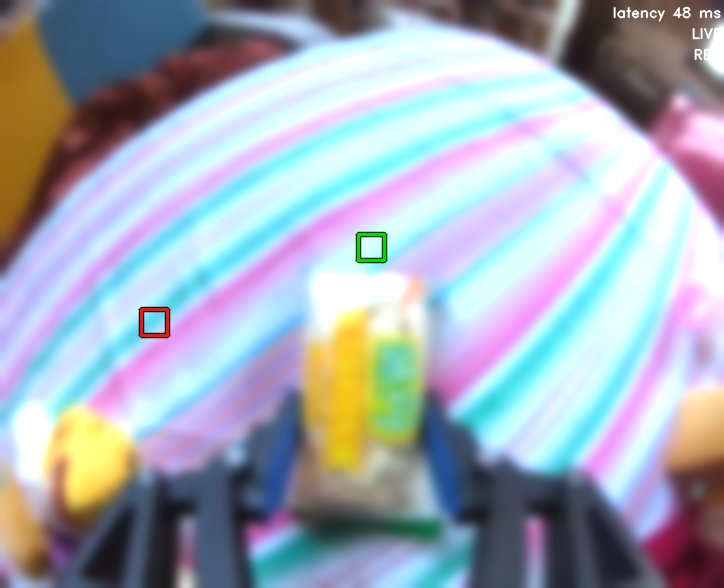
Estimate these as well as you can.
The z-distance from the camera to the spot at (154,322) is 13.7 cm.
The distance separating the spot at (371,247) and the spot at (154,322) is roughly 12.1 cm.
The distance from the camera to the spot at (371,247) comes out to 15.0 cm.
